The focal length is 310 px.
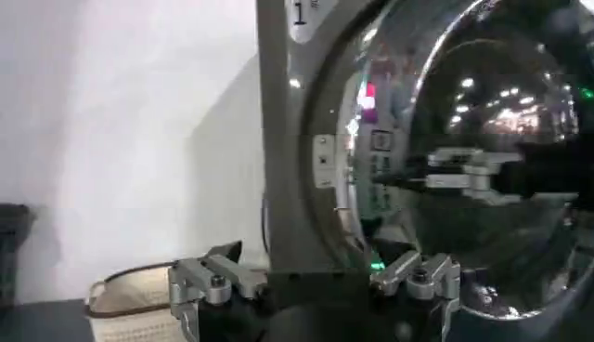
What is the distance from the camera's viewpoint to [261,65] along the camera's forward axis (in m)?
0.487

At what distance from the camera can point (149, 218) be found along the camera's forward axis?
124.8cm

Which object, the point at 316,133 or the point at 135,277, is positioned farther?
the point at 135,277

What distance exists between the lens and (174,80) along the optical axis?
123.8 cm

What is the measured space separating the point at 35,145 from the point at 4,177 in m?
0.168

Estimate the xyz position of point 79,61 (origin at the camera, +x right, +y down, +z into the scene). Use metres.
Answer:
(-0.860, -0.445, 1.196)

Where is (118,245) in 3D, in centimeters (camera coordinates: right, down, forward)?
(-73.0, 28.8, 123.8)

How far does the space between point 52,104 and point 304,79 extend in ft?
4.001

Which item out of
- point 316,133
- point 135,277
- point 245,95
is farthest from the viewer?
point 245,95

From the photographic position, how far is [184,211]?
126.2 centimetres

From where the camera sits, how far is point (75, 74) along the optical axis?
3.925 feet

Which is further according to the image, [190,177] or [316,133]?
[190,177]

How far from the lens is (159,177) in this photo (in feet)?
4.089

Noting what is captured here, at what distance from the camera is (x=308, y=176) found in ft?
1.627

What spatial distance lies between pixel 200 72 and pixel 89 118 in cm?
47.5

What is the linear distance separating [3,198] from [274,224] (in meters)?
1.291

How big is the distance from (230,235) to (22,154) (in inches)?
33.92

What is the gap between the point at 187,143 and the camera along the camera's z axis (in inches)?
49.37

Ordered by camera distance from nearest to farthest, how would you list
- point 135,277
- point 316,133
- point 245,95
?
1. point 316,133
2. point 135,277
3. point 245,95

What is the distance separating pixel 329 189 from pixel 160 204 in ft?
3.197

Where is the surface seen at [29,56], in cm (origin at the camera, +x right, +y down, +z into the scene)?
(-103.4, -45.7, 117.3)

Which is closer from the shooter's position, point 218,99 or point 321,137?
point 321,137

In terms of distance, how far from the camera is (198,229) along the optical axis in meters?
1.271
